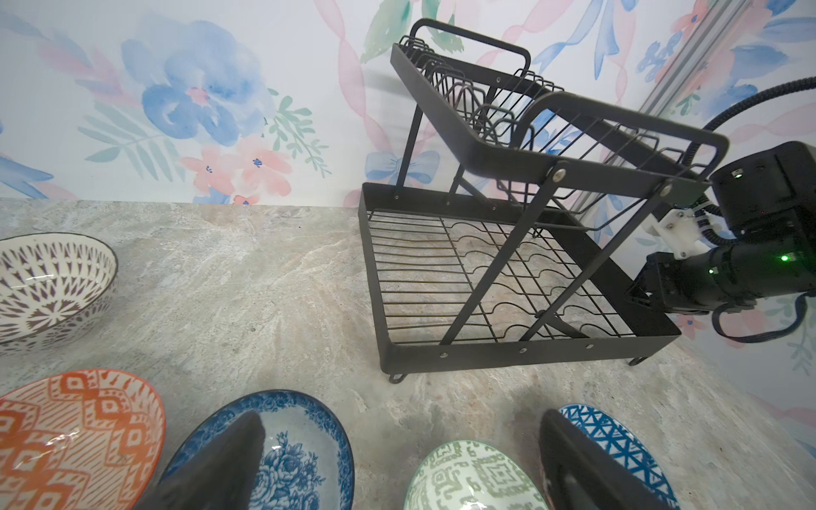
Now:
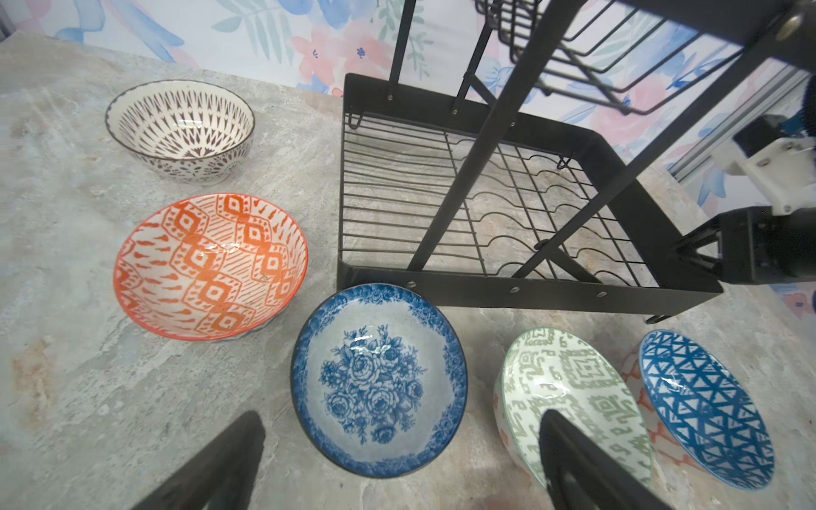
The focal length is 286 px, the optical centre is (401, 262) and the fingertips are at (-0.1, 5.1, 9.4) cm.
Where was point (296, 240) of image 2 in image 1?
[155, 410]
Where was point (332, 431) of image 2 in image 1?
out of view
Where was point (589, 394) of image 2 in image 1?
[508, 502]
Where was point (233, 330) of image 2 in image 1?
out of view
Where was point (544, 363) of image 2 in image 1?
[460, 475]
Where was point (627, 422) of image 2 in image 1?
out of view
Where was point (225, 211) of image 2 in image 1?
[63, 393]
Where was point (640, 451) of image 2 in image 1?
out of view
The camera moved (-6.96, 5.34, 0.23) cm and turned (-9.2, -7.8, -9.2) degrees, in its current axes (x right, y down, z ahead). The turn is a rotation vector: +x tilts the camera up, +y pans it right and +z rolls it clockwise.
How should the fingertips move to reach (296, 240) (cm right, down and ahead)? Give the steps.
In image 1: (155, 410)
Lens distortion: small
With the camera's turn undone = (155, 410) rotated by (9.2, 7.8, 9.2) degrees = (213, 313)
Shift in x = 213 - 296 = -83 px
Pixels from centre = 213 - 401 = -188 px
Depth = (focal length * move right - pixels from centre * move ahead) / shift = (286 * (-6.96) - (-188) * 0.23) / (-83) = (-1990.56 - (-43.24)) / (-83) = -1947.32 / (-83) = 23.5 cm
Right of the camera = (x - centre x) * depth / focal length = (296 - 401) * 23.5 / 286 = -8.6 cm
Down from the camera = (y - centre y) * depth / focal length = (240 - 262) * 23.5 / 286 = -1.8 cm
From the fingertips = (right, down, depth) - fingertips = (-8.6, -1.8, 23.5) - (-0.1, 5.1, 9.4) = (-8.5, -6.9, 14.1) cm
Would the fingertips close on that exact spot? no
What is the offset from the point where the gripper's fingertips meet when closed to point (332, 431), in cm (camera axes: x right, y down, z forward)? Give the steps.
In image 1: out of view, so can't triangulate
Depth by eye ≈ 19.1 cm
Right of the camera ≈ -4.6 cm
Down from the camera ≈ 10.5 cm
From the fingertips = (right, down, depth) - fingertips = (-4.6, 10.5, 19.1) - (-0.1, 5.1, 9.4) = (-4.5, 5.4, 9.7) cm
Would the fingertips close on that exact spot? no
